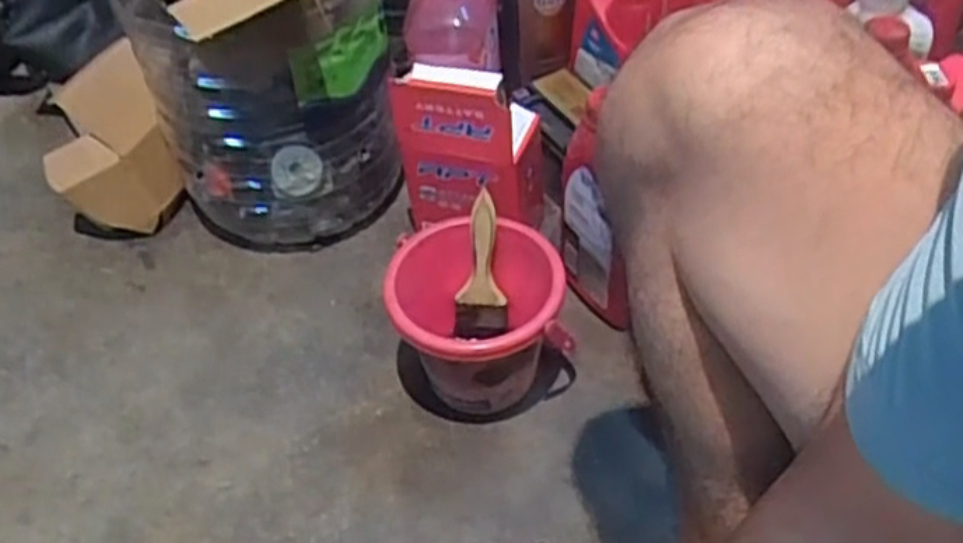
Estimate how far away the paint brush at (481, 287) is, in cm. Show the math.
Edge pixels: (482, 186), (482, 338)
Actual span across the line of sight ≈ 13.8 cm
Span in pixels = 338 − 186 = 152 px
Focal length ≈ 890 px
Distance = focal length × actual span ÷ span in pixels = 890 × 13.8 ÷ 152 = 80.8 cm
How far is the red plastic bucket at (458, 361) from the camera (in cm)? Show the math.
Edge pixels: (465, 216), (465, 421)
Actual span across the line of sight ≈ 18.1 cm
Span in pixels = 421 − 216 = 205 px
Distance = focal length × actual span ÷ span in pixels = 890 × 18.1 ÷ 205 = 78.6 cm
